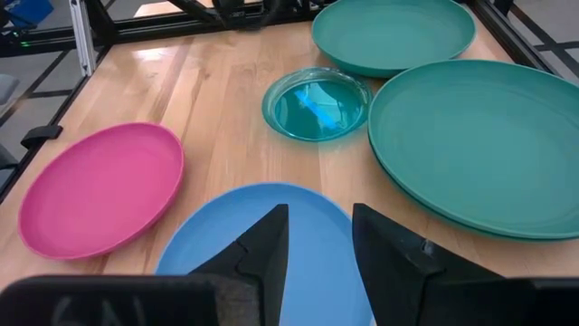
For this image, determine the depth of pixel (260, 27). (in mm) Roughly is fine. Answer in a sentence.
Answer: From the viewpoint of this photo, pixel (260, 27) is 586mm away.
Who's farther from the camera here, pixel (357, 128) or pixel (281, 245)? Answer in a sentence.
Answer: Measured from the camera, the farther of pixel (357, 128) and pixel (281, 245) is pixel (357, 128).
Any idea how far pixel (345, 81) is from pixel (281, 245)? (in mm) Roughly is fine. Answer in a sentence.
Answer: From pixel (345, 81) to pixel (281, 245) it is 397mm.
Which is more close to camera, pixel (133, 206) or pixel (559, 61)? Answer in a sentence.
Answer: Of the two, pixel (133, 206) and pixel (559, 61), the one nearest the camera is pixel (133, 206).
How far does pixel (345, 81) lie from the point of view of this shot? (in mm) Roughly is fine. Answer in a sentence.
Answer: The estimated depth of pixel (345, 81) from the camera is 441mm.
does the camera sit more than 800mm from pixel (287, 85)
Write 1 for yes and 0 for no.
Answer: 0
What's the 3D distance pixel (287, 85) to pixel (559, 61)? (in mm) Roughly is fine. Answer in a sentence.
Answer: As the crow flies, pixel (287, 85) to pixel (559, 61) is 2095mm.
